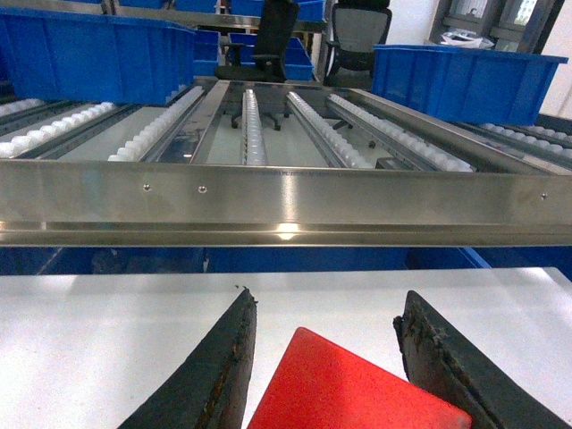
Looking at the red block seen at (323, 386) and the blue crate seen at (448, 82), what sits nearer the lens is the red block.
